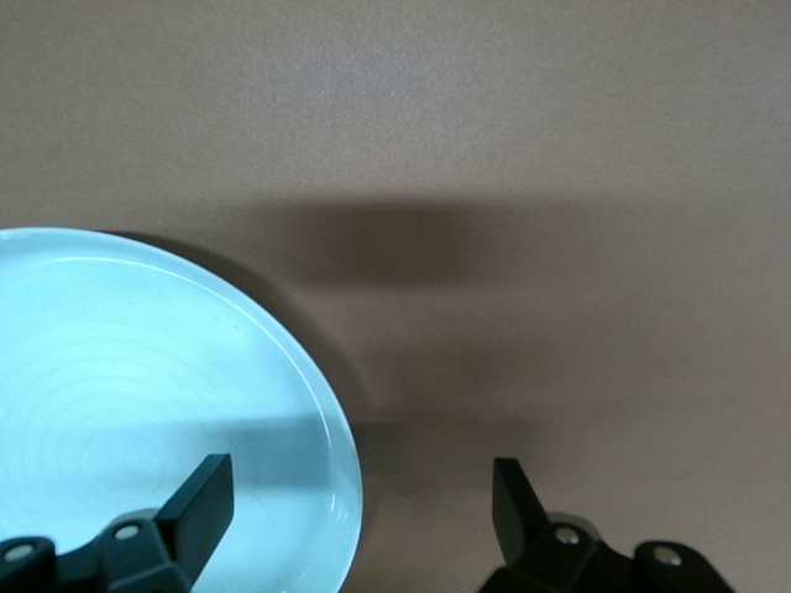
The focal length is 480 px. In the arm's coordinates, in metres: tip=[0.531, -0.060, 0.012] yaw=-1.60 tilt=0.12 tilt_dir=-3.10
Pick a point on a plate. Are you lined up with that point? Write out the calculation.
Plate: pixel (125, 395)
Spot straight below the gripper: (369, 446)
Error right in the image: about -0.087 m
Error up in the image: about 0.023 m
Image right, in the arm's axes = (cos(yaw), sin(yaw)) = (cos(-1.60), sin(-1.60)) = (-0.029, -1.000)
Image up, in the arm's axes = (-sin(yaw), cos(yaw)) = (1.000, -0.029)
Move = error right * image right + error up * image up = -0.087 * (-0.029, -1.000) + 0.023 * (1.000, -0.029) = (0.026, 0.086) m
Goal = tip + move = (0.531, -0.060) + (0.026, 0.086) = (0.557, 0.026) m
Length of the move = sqrt(0.026^2 + 0.086^2) = 0.090 m
Lined up (within 0.02 m)? 0.090 >= 0.02, so no
